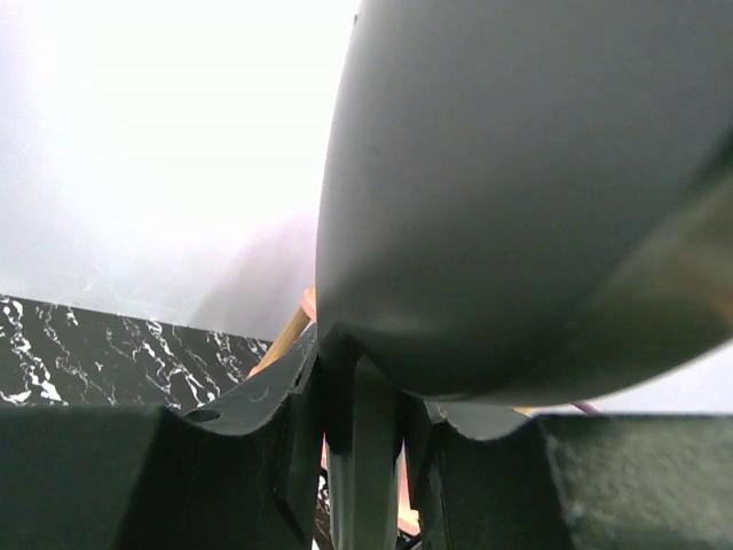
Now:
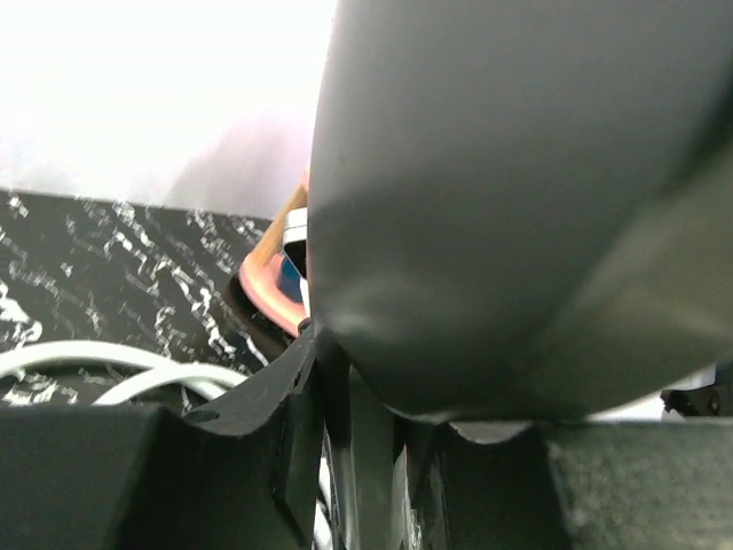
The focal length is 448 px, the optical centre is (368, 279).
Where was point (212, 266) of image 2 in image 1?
[222, 375]
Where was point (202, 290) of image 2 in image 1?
[208, 393]
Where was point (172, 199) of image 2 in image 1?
[195, 321]
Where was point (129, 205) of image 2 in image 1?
[159, 324]
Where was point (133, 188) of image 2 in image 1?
[164, 309]
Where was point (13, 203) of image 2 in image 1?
[70, 315]
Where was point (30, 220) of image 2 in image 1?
[79, 328]
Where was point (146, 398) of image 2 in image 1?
hidden
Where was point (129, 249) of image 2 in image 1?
[153, 356]
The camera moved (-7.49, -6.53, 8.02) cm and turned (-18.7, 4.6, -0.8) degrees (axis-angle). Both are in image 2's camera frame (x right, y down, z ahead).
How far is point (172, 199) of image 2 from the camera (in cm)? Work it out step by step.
Same point in image 1: (195, 321)
Lens distortion: small
Corrected for the turn = (195, 321) rotated by (18.7, -4.6, 0.8) degrees = (148, 169)
Disparity in y = 169 - 199 = -30 px
Pixels from centre = 169 - 279 = -110 px
Depth = (focal length × move down - pixels from centre × move ahead) / disparity = (448 × (-6.53) - (-110) × 8.02) / (-30) = (-2925.44 - (-882.2)) / (-30) = -2043.24 / (-30) = 68.1 cm
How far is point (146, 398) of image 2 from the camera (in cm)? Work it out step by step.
Same point in image 1: hidden, so can't triangulate
Estimated depth ≈ 40.0 cm
